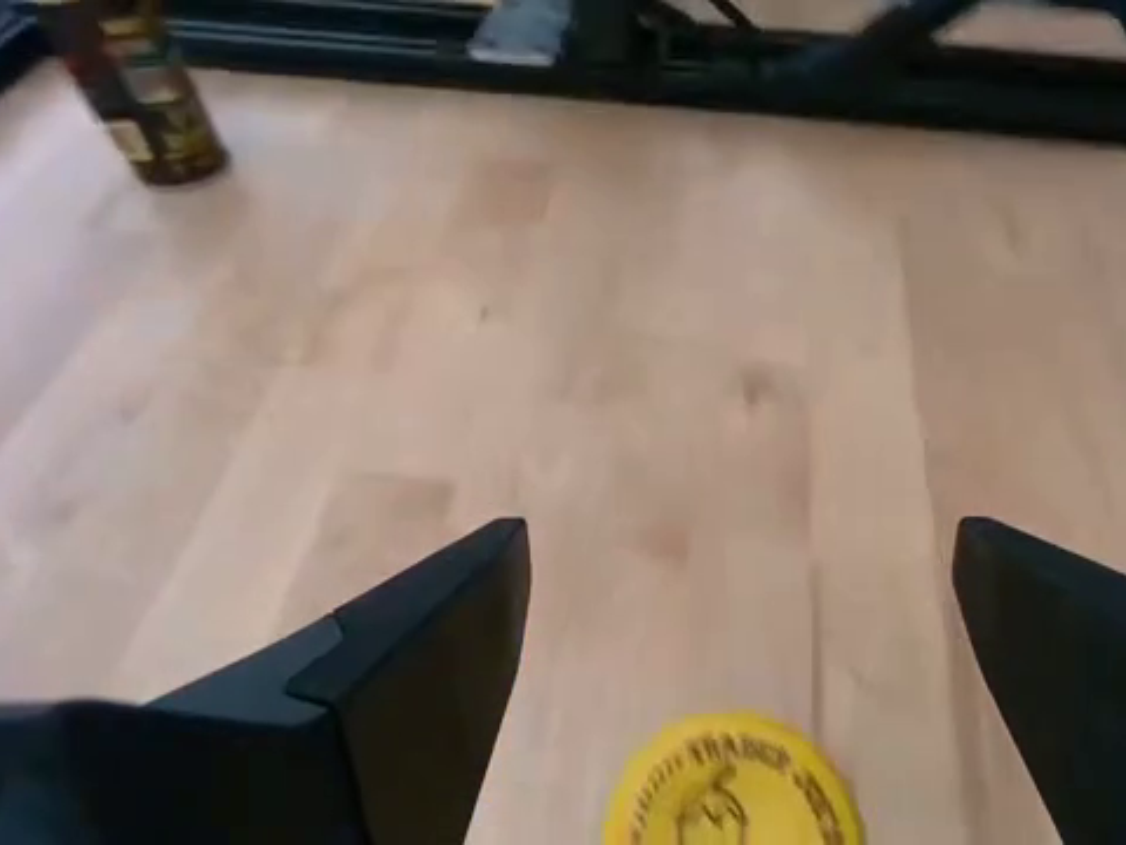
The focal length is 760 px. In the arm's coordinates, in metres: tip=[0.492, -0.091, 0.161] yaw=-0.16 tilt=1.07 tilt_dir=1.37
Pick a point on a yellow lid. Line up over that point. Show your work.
Yellow lid: pixel (733, 782)
Where the gripper would land: (706, 695)
Offset right in the image: about 0.005 m
Offset up in the image: about -0.015 m
Image right, in the arm's axes = (cos(yaw), sin(yaw)) = (cos(-0.16), sin(-0.16)) = (0.987, -0.159)
Image up, in the arm's axes = (-sin(yaw), cos(yaw)) = (0.159, 0.987)
Move = offset right * image right + offset up * image up = 0.005 * (0.987, -0.159) + (-0.015) * (0.159, 0.987) = (0.003, -0.016) m
New position = tip + move = (0.492, -0.091) + (0.003, -0.016) = (0.495, -0.107) m
Distance to move = sqrt(0.003^2 + (-0.016)^2) = 0.016 m
Already lined up (within 0.02 m)? 0.016 < 0.02, so yes
